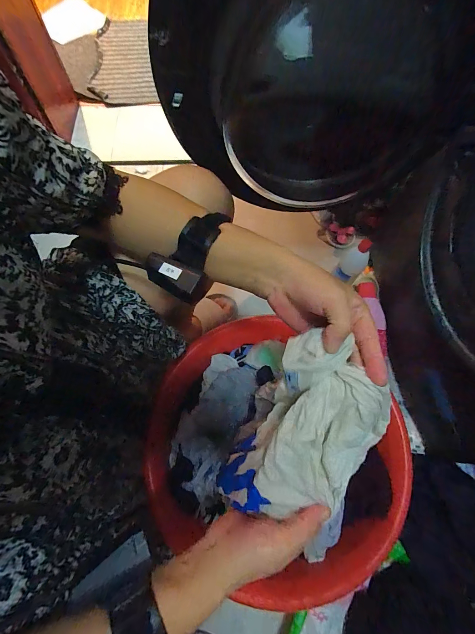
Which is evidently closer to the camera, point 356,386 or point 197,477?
point 356,386

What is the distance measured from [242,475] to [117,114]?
136.5 cm

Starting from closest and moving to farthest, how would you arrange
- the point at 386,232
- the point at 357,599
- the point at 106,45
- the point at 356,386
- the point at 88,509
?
the point at 356,386 → the point at 88,509 → the point at 357,599 → the point at 386,232 → the point at 106,45

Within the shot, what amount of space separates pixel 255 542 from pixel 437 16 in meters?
0.634

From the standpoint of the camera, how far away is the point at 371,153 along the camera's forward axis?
2.080ft

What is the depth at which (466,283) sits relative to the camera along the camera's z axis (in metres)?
0.590

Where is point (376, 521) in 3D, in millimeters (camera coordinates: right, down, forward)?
(245, 359, 521)

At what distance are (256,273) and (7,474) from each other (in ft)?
0.934

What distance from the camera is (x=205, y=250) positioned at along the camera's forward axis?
0.315m

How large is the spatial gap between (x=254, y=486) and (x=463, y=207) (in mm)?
612

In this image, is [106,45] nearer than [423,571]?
No

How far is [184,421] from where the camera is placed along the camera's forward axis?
0.591m

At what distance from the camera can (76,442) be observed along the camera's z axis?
0.295 m

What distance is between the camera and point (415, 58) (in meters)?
0.433

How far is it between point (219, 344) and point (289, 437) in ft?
1.252

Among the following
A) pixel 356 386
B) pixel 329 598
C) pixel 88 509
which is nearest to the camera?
pixel 356 386

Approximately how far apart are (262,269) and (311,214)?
0.753 meters

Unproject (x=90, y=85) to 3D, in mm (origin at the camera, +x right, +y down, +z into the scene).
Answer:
(-568, -896, 1147)

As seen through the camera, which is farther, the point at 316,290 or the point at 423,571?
the point at 423,571

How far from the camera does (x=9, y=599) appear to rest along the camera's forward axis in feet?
0.826

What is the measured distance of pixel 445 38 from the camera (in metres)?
0.397

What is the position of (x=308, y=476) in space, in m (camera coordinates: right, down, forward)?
(0.072, 0.161, 0.300)

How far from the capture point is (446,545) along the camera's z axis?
591 mm
